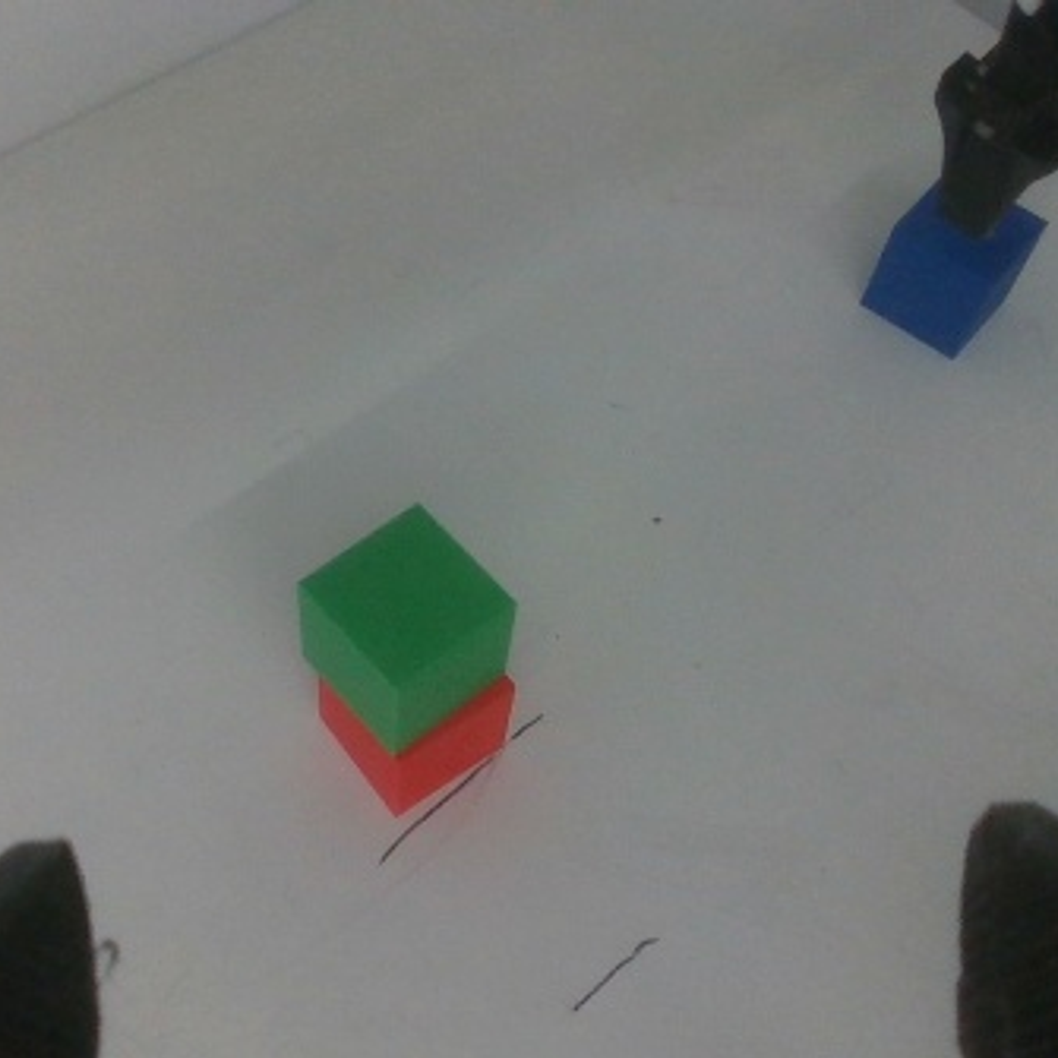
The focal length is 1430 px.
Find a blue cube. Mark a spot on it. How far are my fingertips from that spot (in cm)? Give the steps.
Where the fingertips would meet: at (550, 918), depth ≈ 11.9 cm
Blue cube: at (942, 279), depth ≈ 62.1 cm
Forward = object depth - fingertip depth = 62.1 - 11.9 = 50.2 cm
Right of the fingertips ≈ 18.6 cm
Down from the fingertips ≈ -15.7 cm
Straight-line distance = sqrt(forward^2 + right^2 + down^2) = sqrt(50.2^2 + 18.6^2 + (-15.7)^2) = 55.8 cm
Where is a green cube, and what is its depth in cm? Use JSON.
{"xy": [408, 617], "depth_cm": 42.5}
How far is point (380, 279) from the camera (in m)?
0.659
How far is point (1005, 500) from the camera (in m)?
0.608
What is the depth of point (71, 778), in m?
0.522
